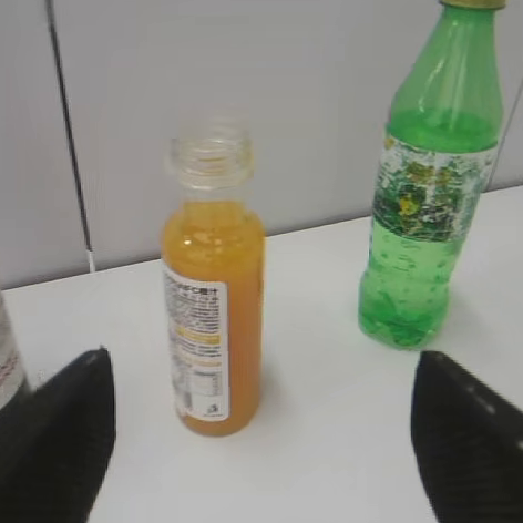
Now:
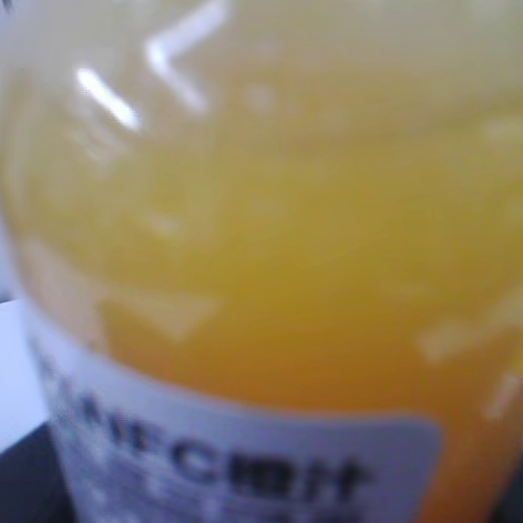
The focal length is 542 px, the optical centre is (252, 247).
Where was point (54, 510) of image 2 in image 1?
on the gripper
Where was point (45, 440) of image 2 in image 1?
on the gripper
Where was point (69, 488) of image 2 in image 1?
on the gripper
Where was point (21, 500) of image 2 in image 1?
on the gripper
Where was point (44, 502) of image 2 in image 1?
on the gripper
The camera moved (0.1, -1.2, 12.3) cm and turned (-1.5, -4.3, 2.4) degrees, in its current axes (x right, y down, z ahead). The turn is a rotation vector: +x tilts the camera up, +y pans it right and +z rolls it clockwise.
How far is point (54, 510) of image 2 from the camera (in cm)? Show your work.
Same point in image 1: it moves with the camera, so can't triangulate
Depth by eye ~ 6.4 cm
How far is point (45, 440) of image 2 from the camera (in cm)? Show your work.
Same point in image 1: it moves with the camera, so can't triangulate
Depth by eye ~ 8.2 cm
